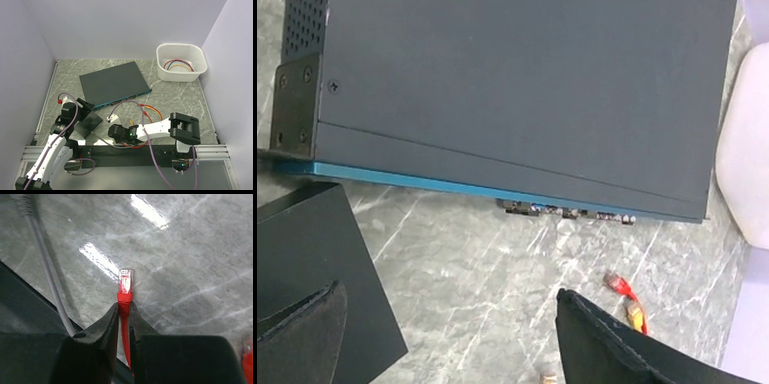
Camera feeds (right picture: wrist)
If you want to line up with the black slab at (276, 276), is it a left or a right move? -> Left
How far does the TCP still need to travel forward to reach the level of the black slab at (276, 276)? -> 26 millimetres
